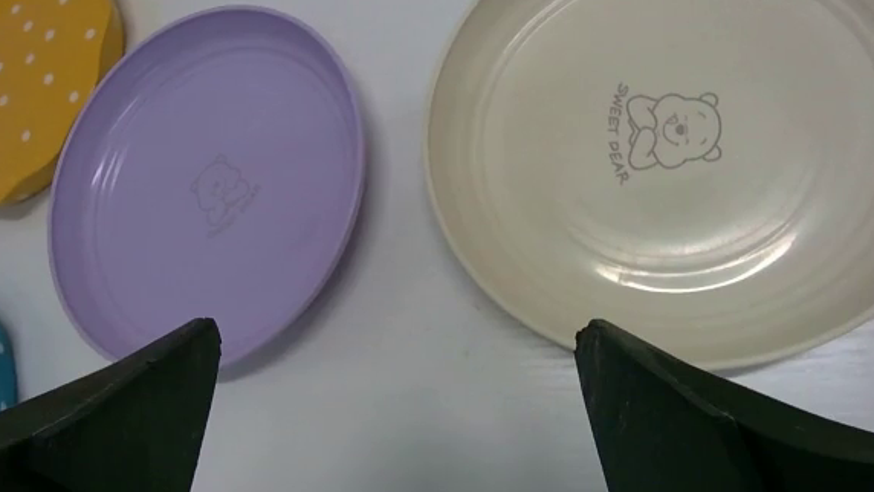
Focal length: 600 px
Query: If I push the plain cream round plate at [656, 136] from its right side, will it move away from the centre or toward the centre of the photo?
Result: Toward the centre
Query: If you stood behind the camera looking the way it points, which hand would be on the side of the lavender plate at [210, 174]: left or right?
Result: Left
